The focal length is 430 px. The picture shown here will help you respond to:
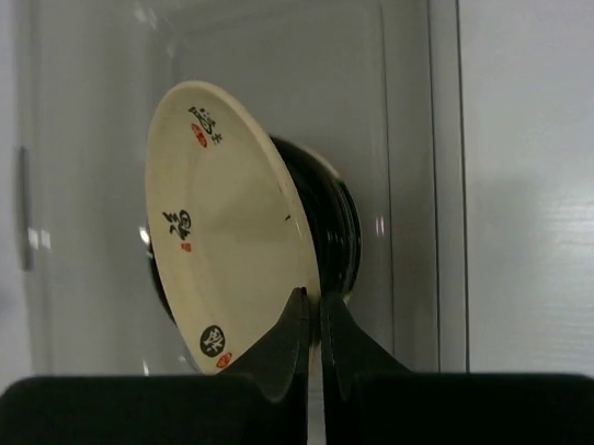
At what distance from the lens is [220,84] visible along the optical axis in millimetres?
370

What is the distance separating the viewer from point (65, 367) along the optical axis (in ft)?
1.48

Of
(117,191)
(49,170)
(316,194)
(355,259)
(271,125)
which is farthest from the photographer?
(49,170)

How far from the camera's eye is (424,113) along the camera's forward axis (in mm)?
292

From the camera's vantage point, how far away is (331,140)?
0.32 m

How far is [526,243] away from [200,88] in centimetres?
21.2

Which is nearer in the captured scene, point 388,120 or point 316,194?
point 316,194

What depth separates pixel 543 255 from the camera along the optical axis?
25.5 cm

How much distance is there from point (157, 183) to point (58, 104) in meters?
0.32

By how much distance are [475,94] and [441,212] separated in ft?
0.26

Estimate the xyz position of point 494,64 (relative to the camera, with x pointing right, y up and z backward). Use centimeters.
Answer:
(12.8, 10.3, -27.4)

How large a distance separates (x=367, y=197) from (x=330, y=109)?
7.3 centimetres

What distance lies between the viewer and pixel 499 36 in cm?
27.3

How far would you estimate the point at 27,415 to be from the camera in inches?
1.30

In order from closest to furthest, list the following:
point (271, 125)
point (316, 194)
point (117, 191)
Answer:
1. point (316, 194)
2. point (271, 125)
3. point (117, 191)

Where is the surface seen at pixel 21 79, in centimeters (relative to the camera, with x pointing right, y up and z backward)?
(-30.0, 15.6, -49.2)

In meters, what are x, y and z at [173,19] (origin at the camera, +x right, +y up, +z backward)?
(-0.109, 0.181, -0.396)

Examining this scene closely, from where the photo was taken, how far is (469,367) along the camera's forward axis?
27.3cm

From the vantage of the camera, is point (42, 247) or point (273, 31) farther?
point (42, 247)

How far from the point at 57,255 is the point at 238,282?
1.092 feet

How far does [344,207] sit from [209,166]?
0.10 metres

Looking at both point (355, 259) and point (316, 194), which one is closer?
point (316, 194)

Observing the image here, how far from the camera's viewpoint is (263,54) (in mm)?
352
